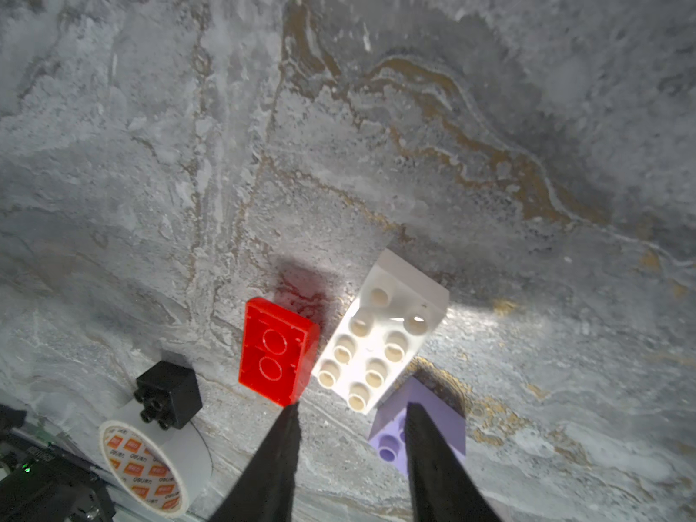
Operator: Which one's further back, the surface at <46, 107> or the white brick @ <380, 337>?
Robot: The surface at <46, 107> is farther.
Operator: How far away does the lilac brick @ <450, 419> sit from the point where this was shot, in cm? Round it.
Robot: 13 centimetres, roughly.
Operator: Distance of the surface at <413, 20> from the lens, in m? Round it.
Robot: The surface at <413, 20> sits about 0.10 metres away.
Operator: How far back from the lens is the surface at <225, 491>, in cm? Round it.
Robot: Estimated at 24 centimetres.
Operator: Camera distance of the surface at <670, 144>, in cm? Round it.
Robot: It's about 8 centimetres away.
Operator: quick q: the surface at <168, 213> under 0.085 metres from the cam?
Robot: no
